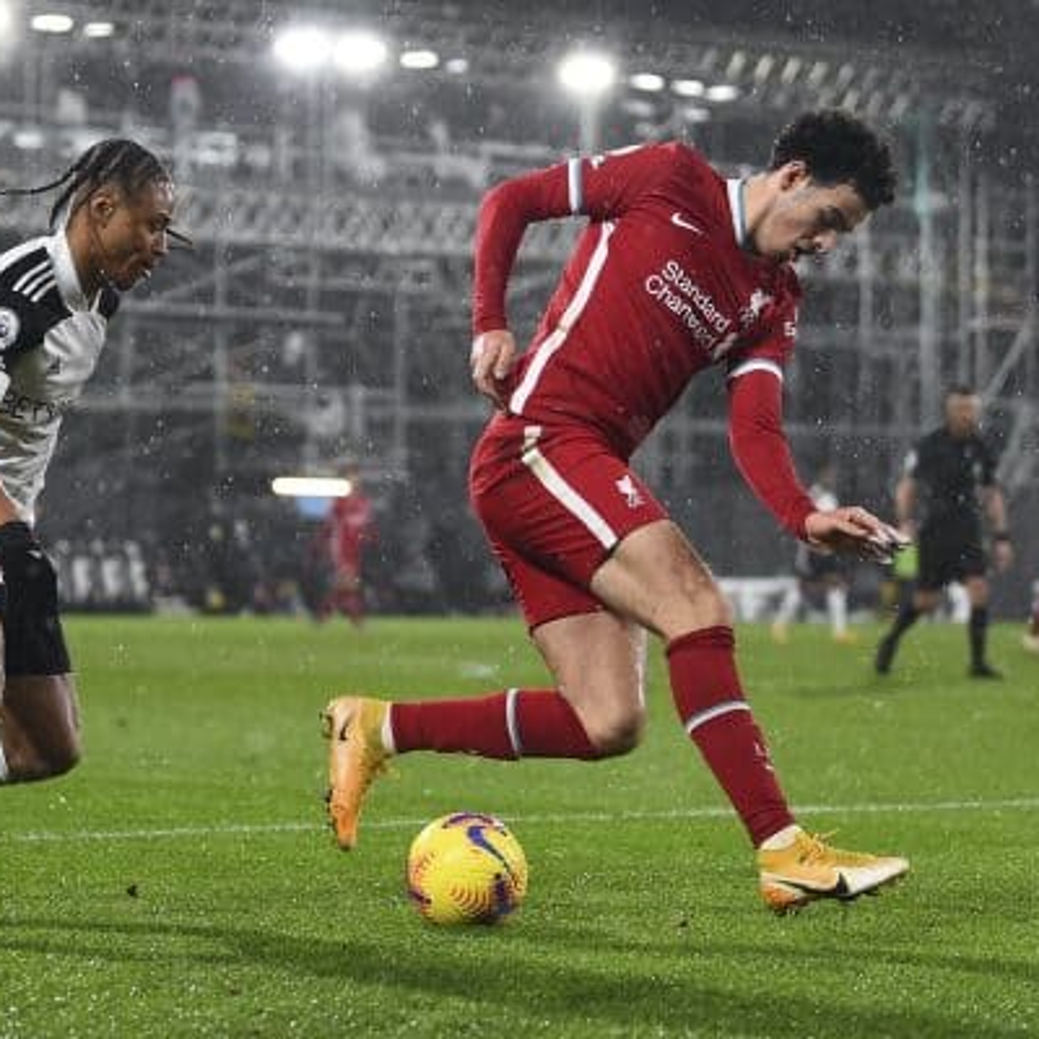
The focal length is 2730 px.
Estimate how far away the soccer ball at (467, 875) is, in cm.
598.4
